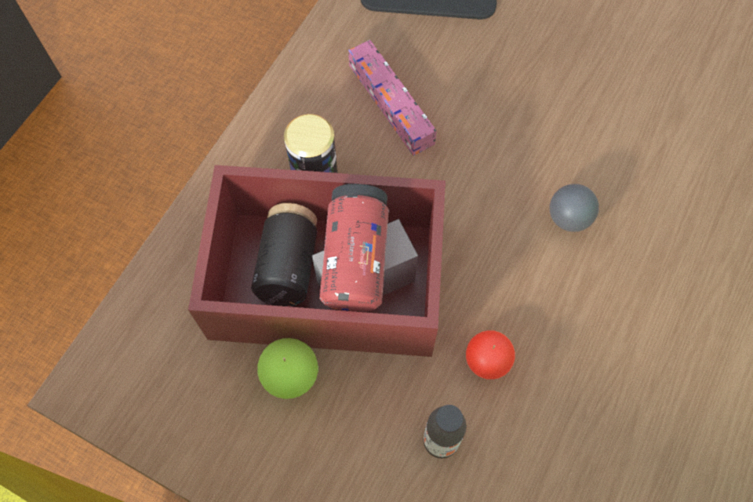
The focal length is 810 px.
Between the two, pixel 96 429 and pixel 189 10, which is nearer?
pixel 96 429

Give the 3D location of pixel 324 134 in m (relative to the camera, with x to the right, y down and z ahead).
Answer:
(-0.069, -0.154, 1.062)

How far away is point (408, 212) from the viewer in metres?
1.100

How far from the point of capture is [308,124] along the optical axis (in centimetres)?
106.9

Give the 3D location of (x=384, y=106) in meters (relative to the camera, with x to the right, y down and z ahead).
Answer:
(0.012, -0.214, 1.194)

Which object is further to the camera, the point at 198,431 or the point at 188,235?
the point at 188,235

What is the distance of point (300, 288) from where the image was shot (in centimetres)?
102.9

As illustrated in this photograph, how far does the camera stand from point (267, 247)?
1047 millimetres

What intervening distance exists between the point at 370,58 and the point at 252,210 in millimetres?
296

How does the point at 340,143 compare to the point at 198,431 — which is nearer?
the point at 198,431

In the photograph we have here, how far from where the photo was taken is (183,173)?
7.278 feet

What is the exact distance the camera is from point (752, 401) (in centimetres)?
104.1

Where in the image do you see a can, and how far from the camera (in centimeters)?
(311, 144), 105.6 centimeters

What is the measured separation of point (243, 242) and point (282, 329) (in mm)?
179

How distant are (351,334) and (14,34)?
157.1cm

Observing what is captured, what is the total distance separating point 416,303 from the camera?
1093 millimetres

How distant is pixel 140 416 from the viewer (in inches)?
40.78

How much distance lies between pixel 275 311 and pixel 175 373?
0.193m
